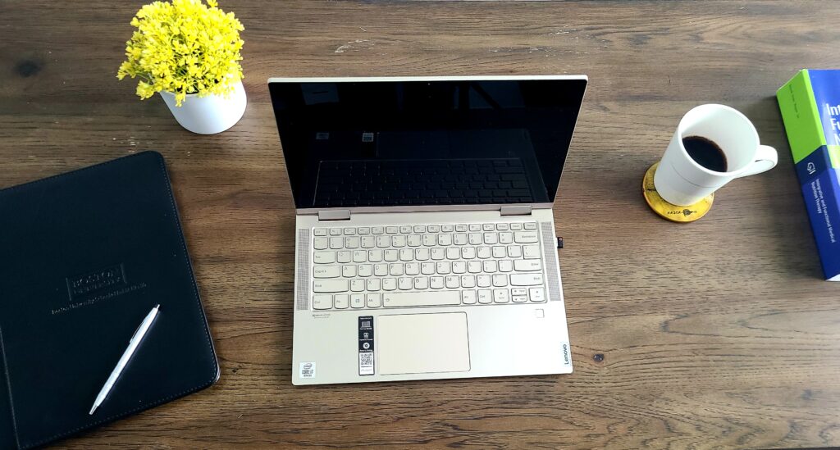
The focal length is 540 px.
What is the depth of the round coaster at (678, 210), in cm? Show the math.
Edge pixels: (643, 176), (708, 213)
Real span across the line of sight ~ 11.0 cm
Apparent span = sqrt((708 - 643)**2 + (213 - 176)**2) = 75 px
Depth = focal length * real span / apparent span = 540 * 11.0 / 75 = 79.2 cm
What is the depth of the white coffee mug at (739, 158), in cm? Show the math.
Edge pixels: (659, 196), (772, 146)
Real span across the line of sight ~ 16.7 cm
Apparent span = sqrt((772 - 659)**2 + (196 - 146)**2) = 124 px
Depth = focal length * real span / apparent span = 540 * 16.7 / 124 = 72.7 cm
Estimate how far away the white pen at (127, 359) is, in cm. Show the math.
Edge pixels: (158, 304), (89, 415)
Real span across the line of sight ~ 16.1 cm
Apparent span = sqrt((158 - 89)**2 + (415 - 304)**2) = 131 px
Depth = focal length * real span / apparent span = 540 * 16.1 / 131 = 66.4 cm
